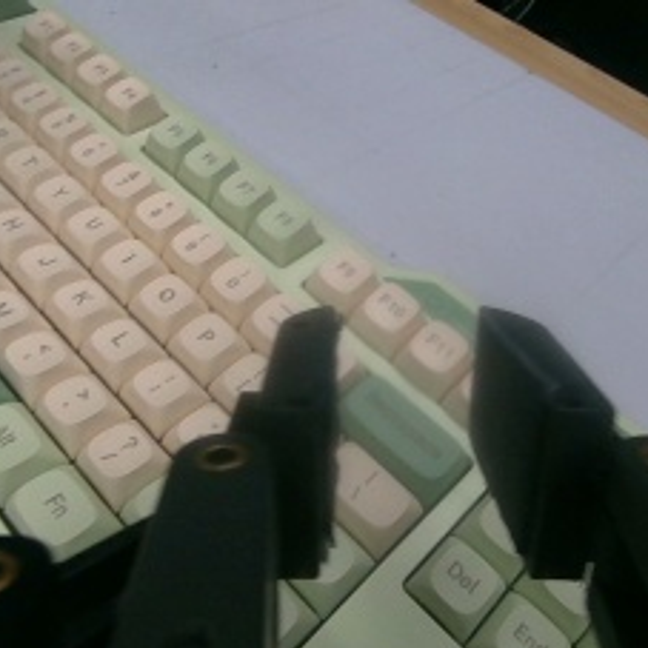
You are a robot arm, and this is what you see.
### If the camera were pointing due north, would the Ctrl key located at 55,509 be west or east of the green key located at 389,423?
west

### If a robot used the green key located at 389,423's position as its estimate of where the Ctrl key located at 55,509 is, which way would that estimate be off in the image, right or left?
right

